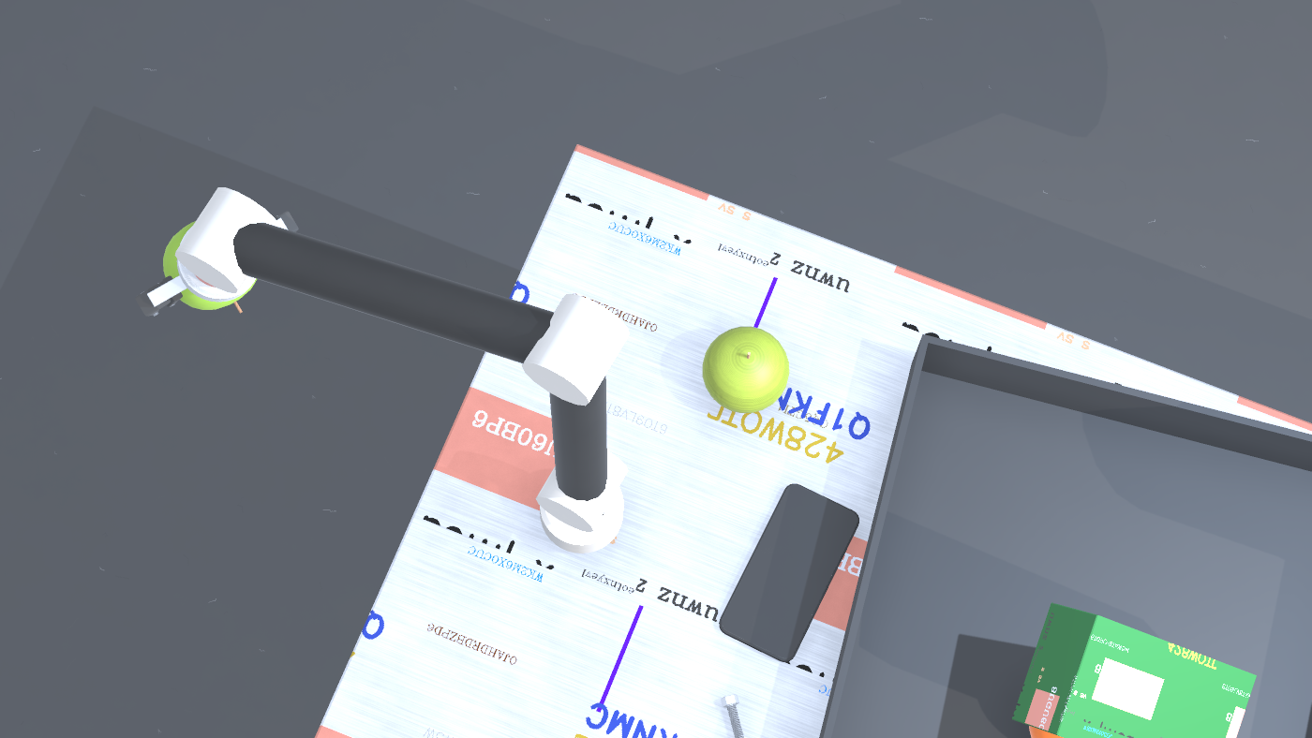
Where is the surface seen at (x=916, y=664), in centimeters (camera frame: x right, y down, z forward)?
(21.4, 24.2, 222.9)

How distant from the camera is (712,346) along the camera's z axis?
7.411 feet

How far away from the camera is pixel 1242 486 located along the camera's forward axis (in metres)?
2.285

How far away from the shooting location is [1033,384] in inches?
89.29

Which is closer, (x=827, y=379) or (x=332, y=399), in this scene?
(x=827, y=379)

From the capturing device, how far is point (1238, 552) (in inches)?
89.25

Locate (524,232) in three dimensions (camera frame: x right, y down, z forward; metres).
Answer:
(-0.147, -0.153, 3.047)

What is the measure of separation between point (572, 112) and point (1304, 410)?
0.885 meters

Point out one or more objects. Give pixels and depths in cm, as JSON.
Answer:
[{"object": "bolt", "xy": [733, 714], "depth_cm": 220.6}]

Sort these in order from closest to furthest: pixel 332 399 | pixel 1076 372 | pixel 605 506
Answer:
pixel 605 506 < pixel 1076 372 < pixel 332 399

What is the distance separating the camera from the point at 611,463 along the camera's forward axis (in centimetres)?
216.0

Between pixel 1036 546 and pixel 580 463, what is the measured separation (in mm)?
437

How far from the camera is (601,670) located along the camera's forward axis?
2223mm

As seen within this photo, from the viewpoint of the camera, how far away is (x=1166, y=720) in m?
2.103

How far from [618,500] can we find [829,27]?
1.061m

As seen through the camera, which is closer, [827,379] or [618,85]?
[827,379]

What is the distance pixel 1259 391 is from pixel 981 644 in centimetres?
90.0

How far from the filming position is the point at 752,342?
2.246 meters
